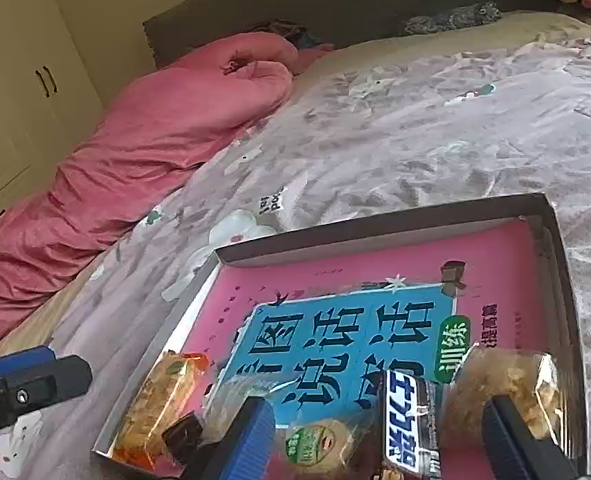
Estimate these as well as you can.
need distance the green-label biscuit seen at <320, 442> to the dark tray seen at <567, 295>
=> 0.153 metres
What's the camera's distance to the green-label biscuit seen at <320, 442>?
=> 0.186 metres
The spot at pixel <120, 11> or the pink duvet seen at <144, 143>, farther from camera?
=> the spot at pixel <120, 11>
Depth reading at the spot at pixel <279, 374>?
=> 0.277 metres
